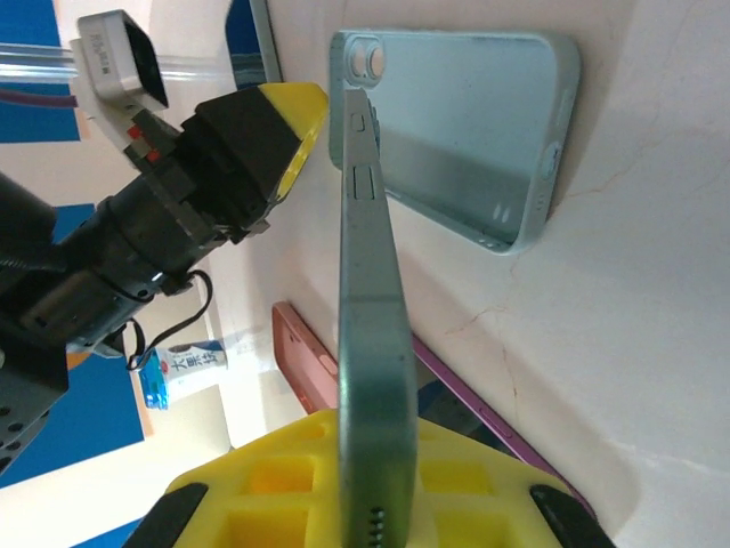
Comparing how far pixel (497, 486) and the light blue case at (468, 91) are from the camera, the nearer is pixel (497, 486).
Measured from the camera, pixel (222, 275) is 0.599 metres away.
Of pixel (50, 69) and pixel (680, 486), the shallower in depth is pixel (680, 486).
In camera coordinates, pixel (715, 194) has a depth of 0.113 metres.
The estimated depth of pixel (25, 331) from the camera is 0.232 metres.
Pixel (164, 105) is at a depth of 0.257 metres.
